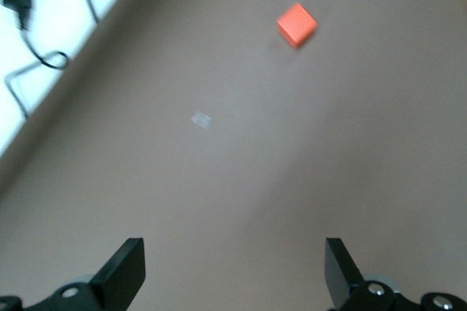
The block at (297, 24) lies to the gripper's right.
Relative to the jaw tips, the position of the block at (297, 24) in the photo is higher.
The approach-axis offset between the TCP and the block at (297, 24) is 38cm.
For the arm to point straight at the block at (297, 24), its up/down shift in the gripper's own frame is 21cm up.
